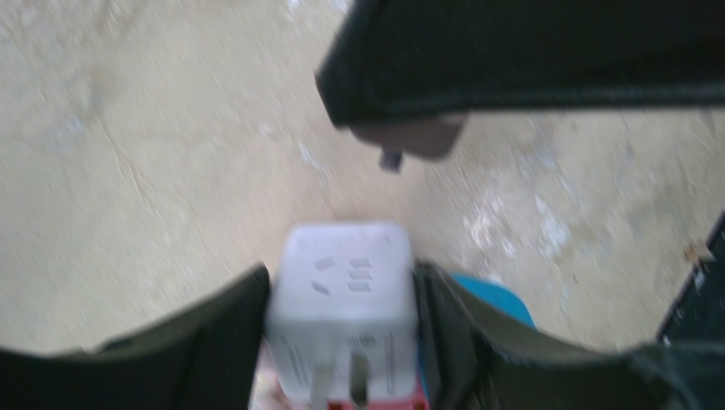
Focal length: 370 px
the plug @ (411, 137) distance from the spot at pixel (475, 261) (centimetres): 14.5
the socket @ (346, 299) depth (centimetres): 13.2
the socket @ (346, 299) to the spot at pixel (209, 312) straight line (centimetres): 5.0
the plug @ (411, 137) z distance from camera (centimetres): 8.7
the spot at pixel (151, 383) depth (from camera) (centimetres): 6.3
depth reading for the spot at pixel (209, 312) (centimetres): 9.5
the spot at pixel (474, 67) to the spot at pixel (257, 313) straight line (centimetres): 10.3
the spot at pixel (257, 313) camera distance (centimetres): 12.5
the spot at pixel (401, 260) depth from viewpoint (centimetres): 14.3
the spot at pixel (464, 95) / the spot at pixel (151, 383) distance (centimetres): 7.5
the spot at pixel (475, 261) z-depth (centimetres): 21.3
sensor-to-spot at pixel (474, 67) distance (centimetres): 6.2
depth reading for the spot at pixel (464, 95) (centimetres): 6.5
